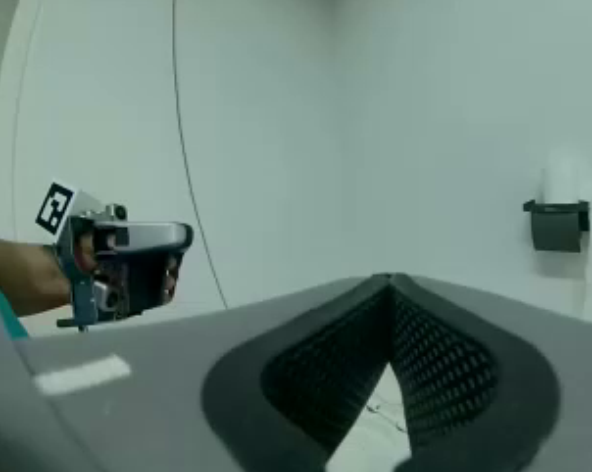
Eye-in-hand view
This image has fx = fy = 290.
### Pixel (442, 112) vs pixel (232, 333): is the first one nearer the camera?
No.

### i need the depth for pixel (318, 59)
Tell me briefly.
Looks like 1.37 metres.

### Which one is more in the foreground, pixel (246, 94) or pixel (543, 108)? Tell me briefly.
Going with pixel (543, 108).

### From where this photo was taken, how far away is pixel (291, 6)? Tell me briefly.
Roughly 1.27 metres.

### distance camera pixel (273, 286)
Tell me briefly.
About 1.43 metres.

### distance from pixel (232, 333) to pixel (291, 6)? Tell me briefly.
Best guess: 1.67 metres.

